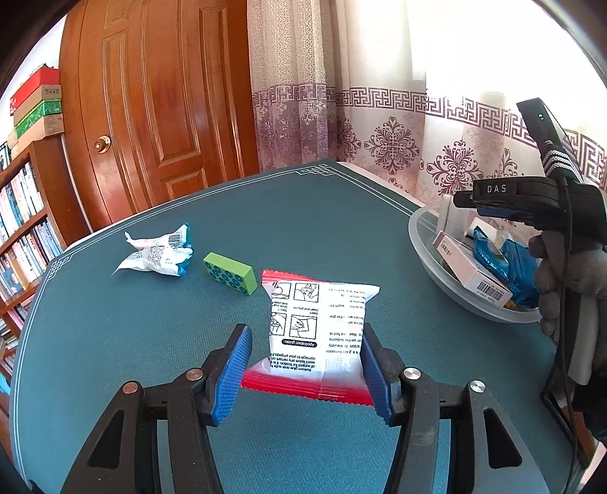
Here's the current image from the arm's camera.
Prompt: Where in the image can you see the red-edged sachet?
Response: (323, 331)

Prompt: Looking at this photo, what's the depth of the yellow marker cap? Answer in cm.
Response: yellow marker cap not visible

